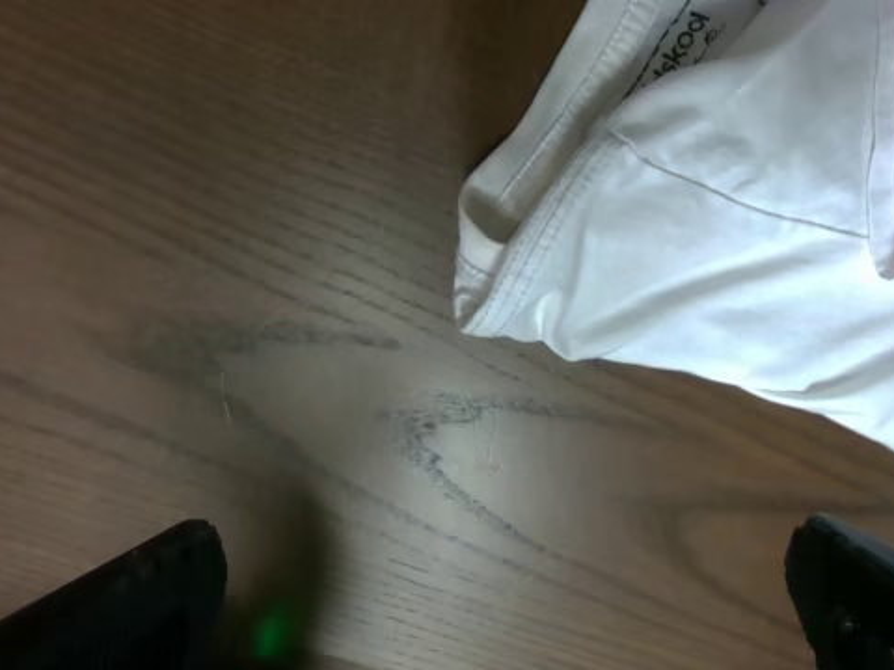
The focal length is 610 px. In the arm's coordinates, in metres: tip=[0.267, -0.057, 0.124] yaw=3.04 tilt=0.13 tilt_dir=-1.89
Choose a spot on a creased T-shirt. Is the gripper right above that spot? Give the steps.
Creased T-shirt: at (783, 198)
Spot straight below the gripper: (494, 315)
Gap right in the image ≈ 0.094 m
Gap up in the image ≈ 0.042 m
Image right, in the arm's axes = (cos(yaw), sin(yaw)) = (cos(3.04), sin(3.04)) = (-0.995, 0.101)
Image up, in the arm's axes = (-sin(yaw), cos(yaw)) = (-0.101, -0.995)
Move = gap right × image right + gap up × image up = 0.094 × (-0.995, 0.101) + 0.042 × (-0.101, -0.995) = (-0.098, -0.032) m
Goal = tip + move = (0.267, -0.057) + (-0.098, -0.032) = (0.169, -0.089) m
Distance to move = √((-0.098)² + (-0.032)²) = 0.103 m
Lined up (within 0.02 m)? 0.103 ≥ 0.02, so no
